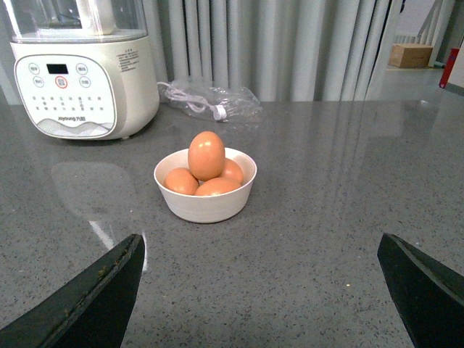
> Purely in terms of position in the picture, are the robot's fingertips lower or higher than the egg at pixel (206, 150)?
Lower.
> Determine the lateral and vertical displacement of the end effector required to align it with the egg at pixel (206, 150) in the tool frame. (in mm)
Left 37 mm / down 64 mm.
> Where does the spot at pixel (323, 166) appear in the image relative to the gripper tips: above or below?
Above.
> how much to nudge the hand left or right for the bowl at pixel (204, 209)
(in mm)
Left 38 mm.
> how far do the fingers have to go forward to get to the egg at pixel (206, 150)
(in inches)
8.5 in.
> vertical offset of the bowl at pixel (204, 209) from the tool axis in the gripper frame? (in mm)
Down 110 mm.
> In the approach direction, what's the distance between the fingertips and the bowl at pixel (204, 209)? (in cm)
16.8 cm.
